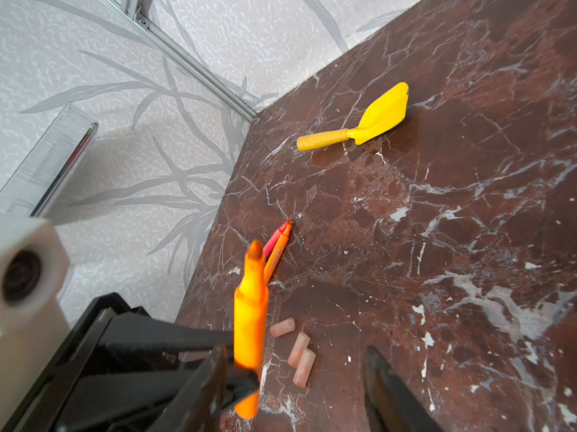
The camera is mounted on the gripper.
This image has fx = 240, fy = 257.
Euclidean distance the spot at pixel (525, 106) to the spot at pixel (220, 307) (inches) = 21
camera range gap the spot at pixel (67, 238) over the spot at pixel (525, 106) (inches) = 13
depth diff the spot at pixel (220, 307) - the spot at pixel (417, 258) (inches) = 10
